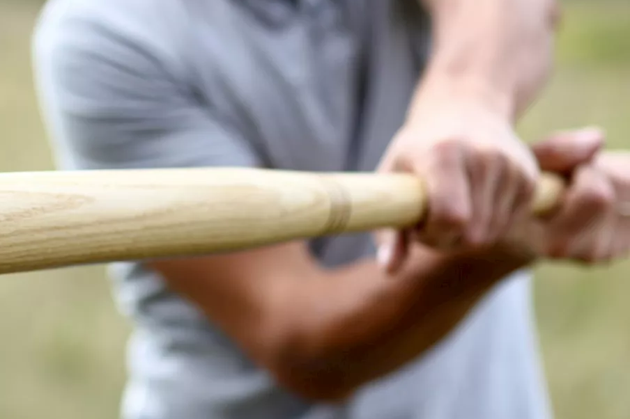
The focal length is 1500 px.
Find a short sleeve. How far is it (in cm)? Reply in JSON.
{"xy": [124, 102], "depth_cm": 142.8}
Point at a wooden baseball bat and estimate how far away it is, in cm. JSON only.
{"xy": [106, 216], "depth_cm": 99.3}
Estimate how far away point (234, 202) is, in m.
1.07
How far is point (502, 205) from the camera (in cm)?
127.7
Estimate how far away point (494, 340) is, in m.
1.69
